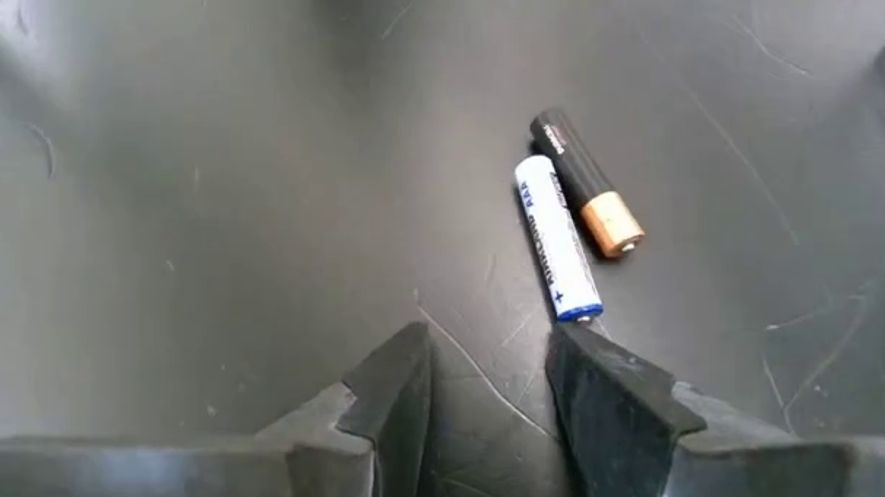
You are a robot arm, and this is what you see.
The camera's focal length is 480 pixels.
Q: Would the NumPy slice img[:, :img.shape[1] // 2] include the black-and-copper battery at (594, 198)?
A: no
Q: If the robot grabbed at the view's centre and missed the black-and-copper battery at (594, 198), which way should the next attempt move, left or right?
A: right
